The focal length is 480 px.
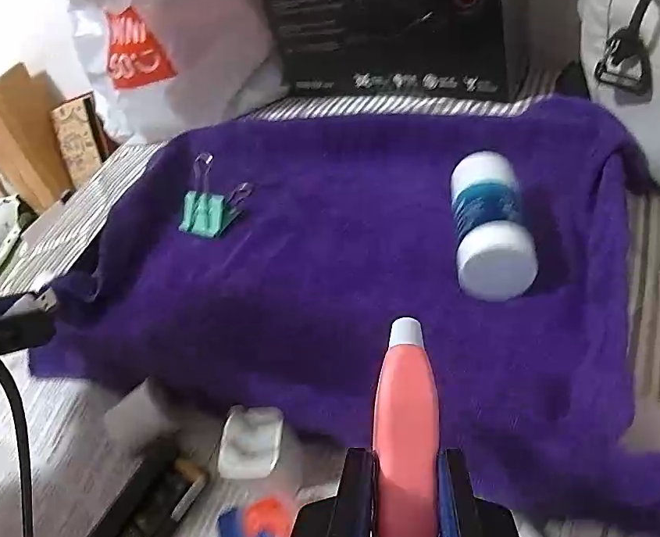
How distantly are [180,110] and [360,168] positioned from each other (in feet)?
0.727

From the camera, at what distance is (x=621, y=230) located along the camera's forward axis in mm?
190

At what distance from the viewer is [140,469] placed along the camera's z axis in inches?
7.92

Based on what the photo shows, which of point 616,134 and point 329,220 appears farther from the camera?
point 329,220

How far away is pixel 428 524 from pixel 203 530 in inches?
5.21

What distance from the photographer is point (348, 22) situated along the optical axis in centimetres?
36.9

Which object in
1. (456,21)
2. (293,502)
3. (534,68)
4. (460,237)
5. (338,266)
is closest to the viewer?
(293,502)

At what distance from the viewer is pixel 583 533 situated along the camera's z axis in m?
0.138

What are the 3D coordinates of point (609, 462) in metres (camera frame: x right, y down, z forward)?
(0.086, 0.058, 0.121)

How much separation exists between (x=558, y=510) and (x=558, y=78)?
348 millimetres

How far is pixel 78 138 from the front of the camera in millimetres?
800

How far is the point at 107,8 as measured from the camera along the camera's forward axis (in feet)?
1.107

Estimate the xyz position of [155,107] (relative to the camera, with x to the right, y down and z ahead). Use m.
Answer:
(-0.175, -0.162, 0.438)

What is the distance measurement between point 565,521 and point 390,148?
0.248 metres

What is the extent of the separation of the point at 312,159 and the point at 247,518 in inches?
9.78

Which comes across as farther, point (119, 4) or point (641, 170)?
point (119, 4)

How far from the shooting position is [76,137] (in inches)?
31.66

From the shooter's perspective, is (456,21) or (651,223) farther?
(456,21)

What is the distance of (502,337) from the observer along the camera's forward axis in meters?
0.204

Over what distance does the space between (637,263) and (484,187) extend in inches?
3.63

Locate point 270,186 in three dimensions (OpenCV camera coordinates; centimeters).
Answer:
(-4.4, -6.0, 34.7)

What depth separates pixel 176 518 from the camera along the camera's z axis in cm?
18.6

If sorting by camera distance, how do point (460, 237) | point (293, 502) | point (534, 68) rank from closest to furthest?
point (293, 502) → point (460, 237) → point (534, 68)
